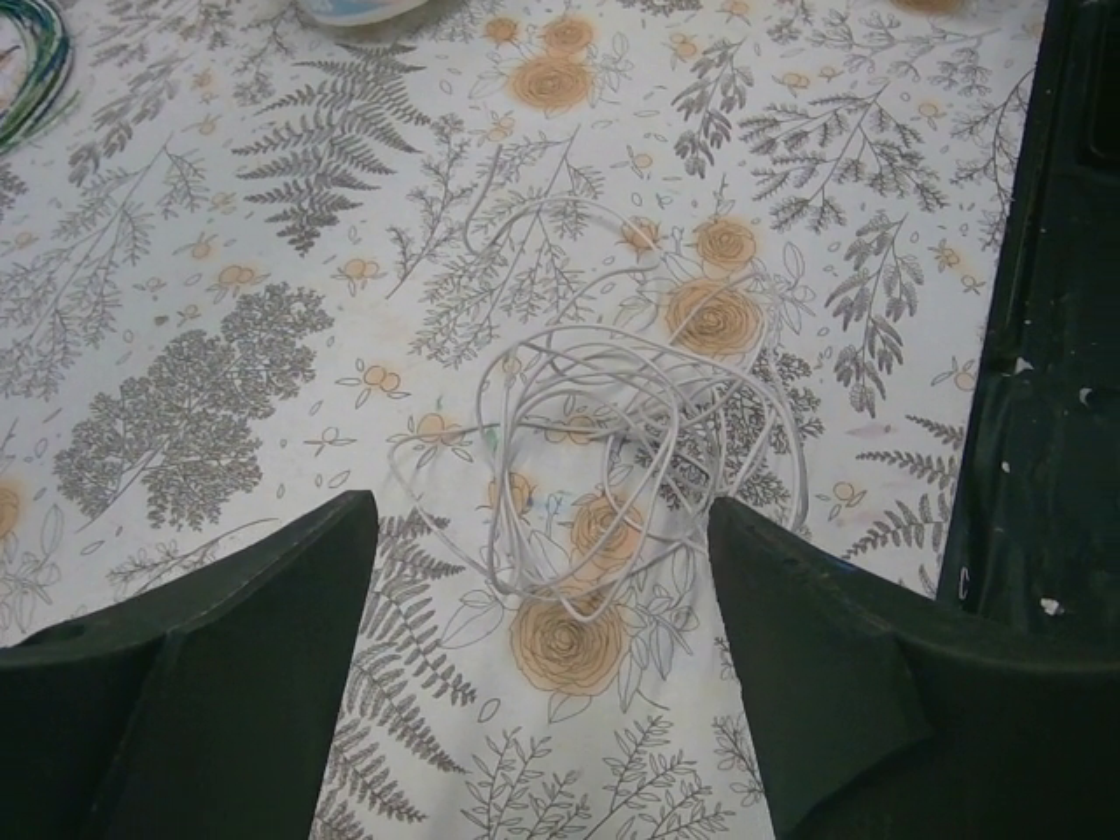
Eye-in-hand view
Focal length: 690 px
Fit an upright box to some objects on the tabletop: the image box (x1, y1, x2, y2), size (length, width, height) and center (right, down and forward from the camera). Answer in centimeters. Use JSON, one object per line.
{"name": "white cable", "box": [388, 196, 808, 621], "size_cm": [15.9, 15.8, 2.9], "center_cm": [2.1, -0.7, 26.4]}

